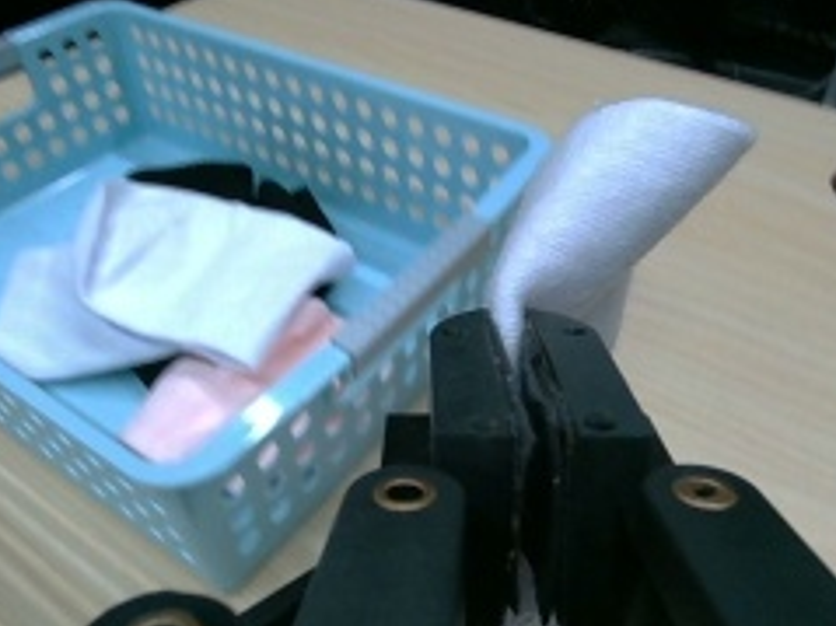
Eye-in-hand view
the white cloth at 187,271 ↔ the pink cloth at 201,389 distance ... 2.3 inches
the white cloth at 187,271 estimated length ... 6.1 inches
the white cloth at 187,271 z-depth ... 12.9 inches
